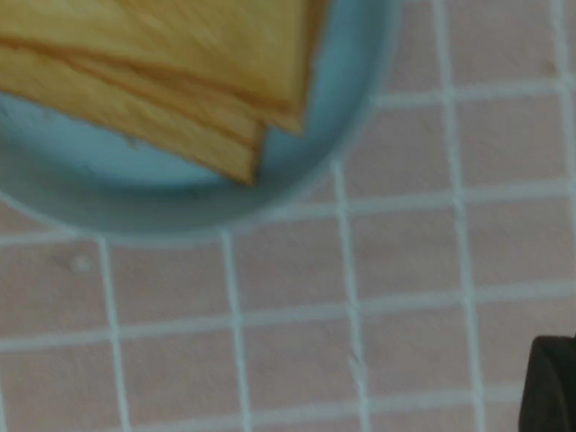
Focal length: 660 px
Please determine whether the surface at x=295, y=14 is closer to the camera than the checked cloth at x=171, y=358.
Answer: yep
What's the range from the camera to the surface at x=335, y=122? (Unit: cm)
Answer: Depth: 26.1 cm.
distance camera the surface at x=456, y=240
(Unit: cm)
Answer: Roughly 27.5 cm from the viewpoint.
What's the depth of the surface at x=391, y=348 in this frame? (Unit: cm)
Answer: It's about 27.6 cm away.
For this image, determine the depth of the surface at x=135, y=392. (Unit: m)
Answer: Approximately 0.274 m.
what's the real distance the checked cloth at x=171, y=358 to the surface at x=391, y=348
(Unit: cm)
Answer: It's about 9.1 cm.
